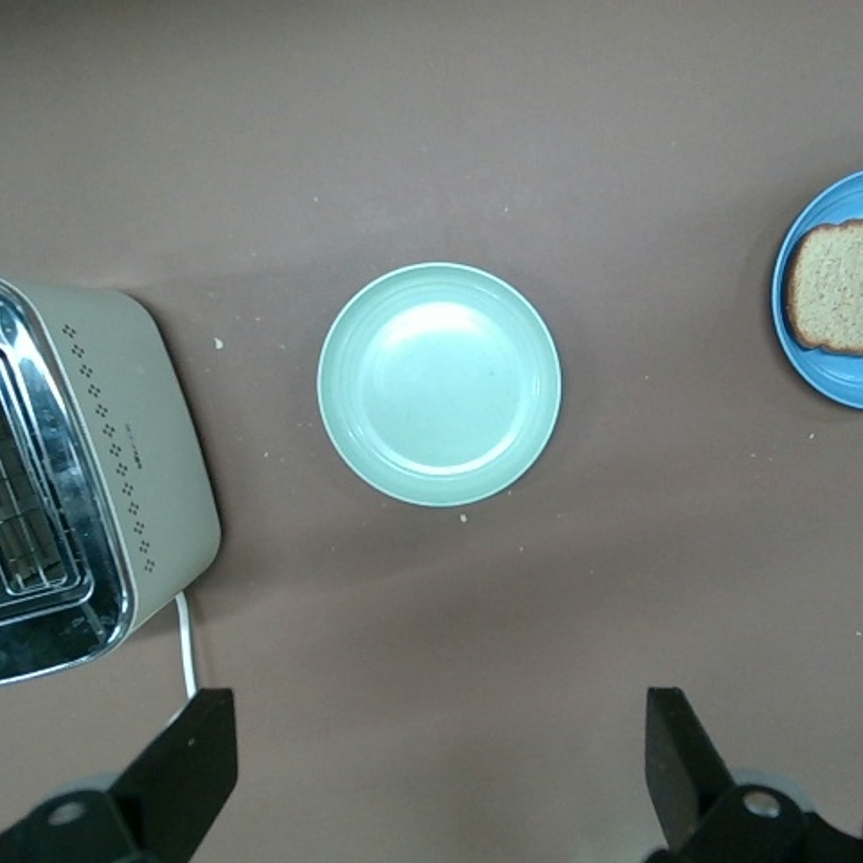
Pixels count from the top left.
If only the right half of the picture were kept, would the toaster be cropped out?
Yes.
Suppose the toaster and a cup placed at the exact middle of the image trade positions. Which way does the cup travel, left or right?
Left.
